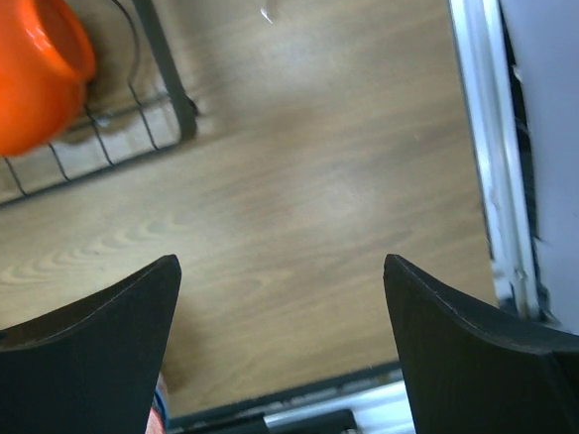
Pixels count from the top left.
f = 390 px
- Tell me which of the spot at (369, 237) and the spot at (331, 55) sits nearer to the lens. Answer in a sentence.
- The nearer to the camera, of the spot at (369, 237) and the spot at (331, 55), is the spot at (331, 55).
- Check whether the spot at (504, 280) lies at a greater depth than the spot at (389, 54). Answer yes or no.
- yes
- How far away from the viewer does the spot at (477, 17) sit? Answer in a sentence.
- The spot at (477, 17) is at a depth of 30.5 cm.
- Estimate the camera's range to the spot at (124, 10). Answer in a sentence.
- The spot at (124, 10) is at a depth of 27.2 cm.
